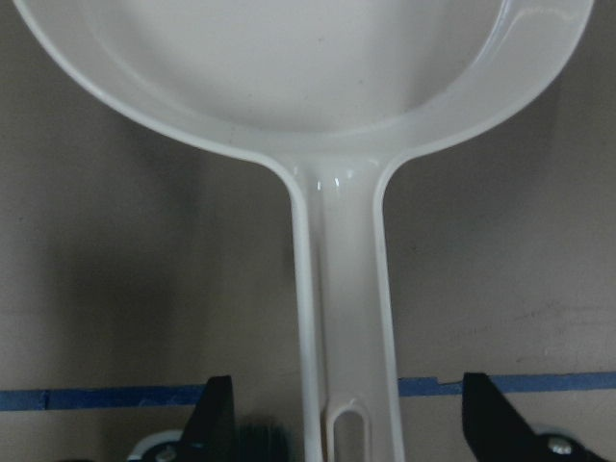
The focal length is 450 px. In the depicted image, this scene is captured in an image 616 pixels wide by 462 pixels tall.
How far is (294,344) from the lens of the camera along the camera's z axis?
21.9 centimetres

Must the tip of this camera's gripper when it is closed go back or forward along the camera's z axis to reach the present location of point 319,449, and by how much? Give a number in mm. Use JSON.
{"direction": "back", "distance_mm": 21}

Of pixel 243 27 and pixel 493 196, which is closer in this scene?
pixel 243 27

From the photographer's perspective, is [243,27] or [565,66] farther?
[565,66]

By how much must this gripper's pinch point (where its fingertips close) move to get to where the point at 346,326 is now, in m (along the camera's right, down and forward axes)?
(0.000, -0.026, -0.013)

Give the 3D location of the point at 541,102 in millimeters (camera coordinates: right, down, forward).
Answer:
(115, -65, 222)

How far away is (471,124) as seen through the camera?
0.15 metres

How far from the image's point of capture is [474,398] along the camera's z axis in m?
0.14

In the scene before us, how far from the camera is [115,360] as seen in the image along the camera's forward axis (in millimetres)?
208

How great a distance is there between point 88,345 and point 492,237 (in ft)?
0.66

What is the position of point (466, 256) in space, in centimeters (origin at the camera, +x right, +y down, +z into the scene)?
(7.9, 1.2, 22.6)

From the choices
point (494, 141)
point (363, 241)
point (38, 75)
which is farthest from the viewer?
point (494, 141)

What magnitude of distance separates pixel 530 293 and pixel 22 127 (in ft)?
0.83

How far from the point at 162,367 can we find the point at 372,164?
140 mm

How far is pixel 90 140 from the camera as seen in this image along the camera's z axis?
0.643 feet

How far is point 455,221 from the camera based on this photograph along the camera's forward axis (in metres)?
0.22

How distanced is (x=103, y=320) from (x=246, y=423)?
85 millimetres

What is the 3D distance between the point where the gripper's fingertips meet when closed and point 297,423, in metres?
0.08

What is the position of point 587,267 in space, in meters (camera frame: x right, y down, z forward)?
(0.146, 0.018, 0.235)

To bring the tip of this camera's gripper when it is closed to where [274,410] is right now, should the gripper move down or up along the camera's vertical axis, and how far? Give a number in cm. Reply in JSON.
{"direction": "down", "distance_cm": 3.1}

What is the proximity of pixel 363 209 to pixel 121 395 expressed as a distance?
14.9cm

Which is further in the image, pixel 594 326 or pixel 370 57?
pixel 594 326

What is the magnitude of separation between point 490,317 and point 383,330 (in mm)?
112

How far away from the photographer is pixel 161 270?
20.7cm

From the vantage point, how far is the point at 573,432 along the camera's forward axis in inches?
9.68

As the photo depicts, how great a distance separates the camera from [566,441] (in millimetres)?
105

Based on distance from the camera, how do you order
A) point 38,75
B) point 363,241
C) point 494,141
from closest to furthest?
point 363,241, point 38,75, point 494,141
